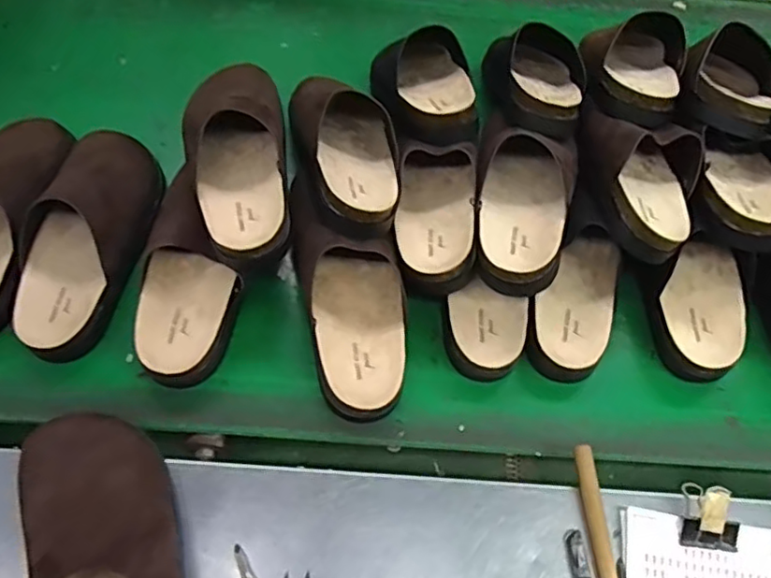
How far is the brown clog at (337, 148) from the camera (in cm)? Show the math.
Opposite edges: (332, 79), (361, 237)
Actual size: about 17.6 cm
Size in pixels = sqrt((361 - 332)^2 + (237 - 79)^2) = 161 px
Focal length: about 610 px
Depth = focal length * actual size / size in pixels = 610 * 17.6 / 161 = 66.7 cm
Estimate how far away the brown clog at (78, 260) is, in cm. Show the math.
Opposite edges: (129, 136), (31, 352)
Actual size: about 25.1 cm
Size in pixels = sqrt((129 - 31)^2 + (352 - 136)^2) = 237 px
Depth = focal length * actual size / size in pixels = 610 * 25.1 / 237 = 64.6 cm
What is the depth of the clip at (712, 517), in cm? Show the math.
Opposite edges: (712, 485), (712, 549)
Actual size: about 5.7 cm
Size in pixels = 549 - 485 = 64 px
Depth = focal length * actual size / size in pixels = 610 * 5.7 / 64 = 54.3 cm
